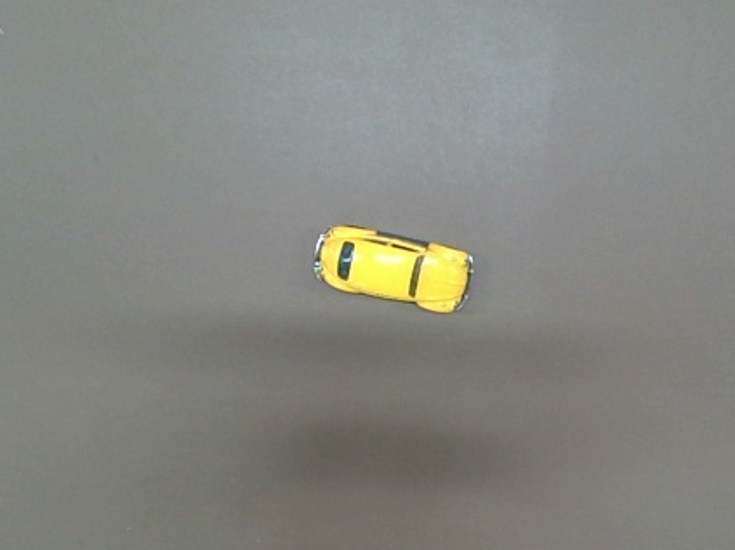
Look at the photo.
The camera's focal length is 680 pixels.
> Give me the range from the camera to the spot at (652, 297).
Approximately 48.9 centimetres.
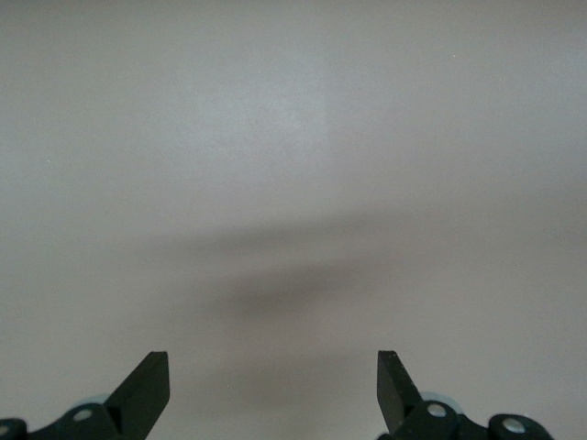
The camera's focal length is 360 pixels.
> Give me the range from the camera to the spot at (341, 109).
Approximately 48.2 centimetres.
